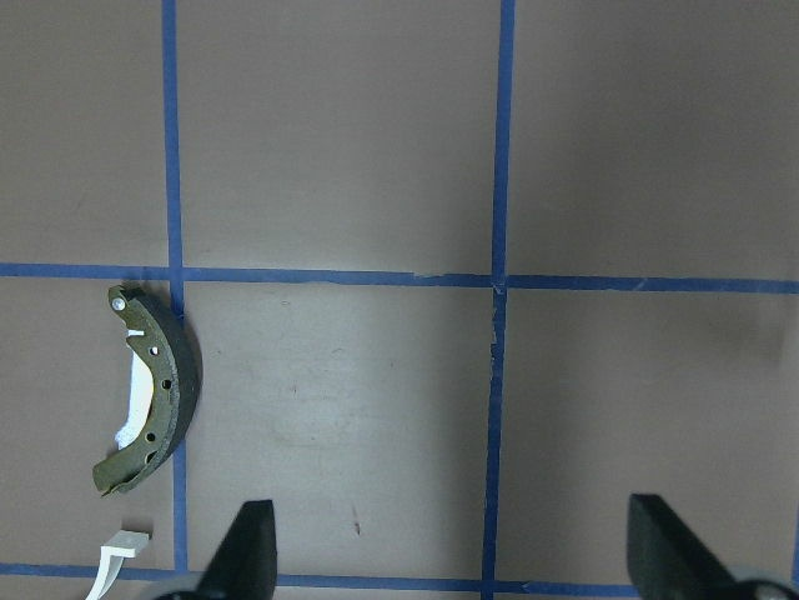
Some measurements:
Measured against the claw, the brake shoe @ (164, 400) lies left.
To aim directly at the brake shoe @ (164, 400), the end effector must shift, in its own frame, down.
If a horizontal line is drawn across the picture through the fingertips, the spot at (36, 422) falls above it.
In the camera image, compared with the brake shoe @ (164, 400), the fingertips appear lower.
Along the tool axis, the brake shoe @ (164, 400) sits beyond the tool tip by 10.0 in.
